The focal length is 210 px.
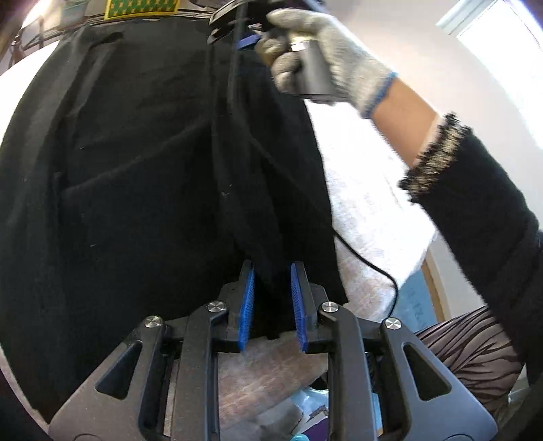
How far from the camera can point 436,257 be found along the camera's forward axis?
0.97 m

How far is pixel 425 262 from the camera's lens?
3.362 ft

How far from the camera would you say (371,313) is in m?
0.17

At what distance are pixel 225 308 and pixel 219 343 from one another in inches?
0.61

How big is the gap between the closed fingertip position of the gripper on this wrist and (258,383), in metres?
0.08

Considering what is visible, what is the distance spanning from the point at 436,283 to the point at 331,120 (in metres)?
1.29

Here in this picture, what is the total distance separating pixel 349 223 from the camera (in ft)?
0.68

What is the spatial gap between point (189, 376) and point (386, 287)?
21.3 centimetres

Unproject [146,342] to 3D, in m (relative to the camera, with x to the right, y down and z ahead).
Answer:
(-0.044, 0.043, 0.054)

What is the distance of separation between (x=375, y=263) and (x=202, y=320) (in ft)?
0.63

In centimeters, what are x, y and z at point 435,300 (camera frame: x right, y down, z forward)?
(102.7, 52.6, 94.5)

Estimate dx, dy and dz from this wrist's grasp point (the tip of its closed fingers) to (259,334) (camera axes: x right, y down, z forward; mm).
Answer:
(-8, 41, -10)

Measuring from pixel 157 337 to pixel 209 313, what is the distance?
0.89 inches

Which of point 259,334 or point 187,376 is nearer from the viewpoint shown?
point 187,376

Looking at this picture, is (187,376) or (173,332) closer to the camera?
(187,376)

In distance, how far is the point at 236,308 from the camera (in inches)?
3.09

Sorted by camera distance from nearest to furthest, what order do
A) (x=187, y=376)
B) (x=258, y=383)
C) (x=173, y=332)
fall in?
1. (x=187, y=376)
2. (x=173, y=332)
3. (x=258, y=383)

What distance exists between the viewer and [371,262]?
7.84 inches

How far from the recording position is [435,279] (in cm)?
97.6

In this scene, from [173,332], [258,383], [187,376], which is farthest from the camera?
[258,383]

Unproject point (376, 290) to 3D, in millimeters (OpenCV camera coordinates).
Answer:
(106, 75, 186)

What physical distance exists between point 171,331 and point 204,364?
0.03m

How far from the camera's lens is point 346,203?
22.0 cm

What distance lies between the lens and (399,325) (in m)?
0.06
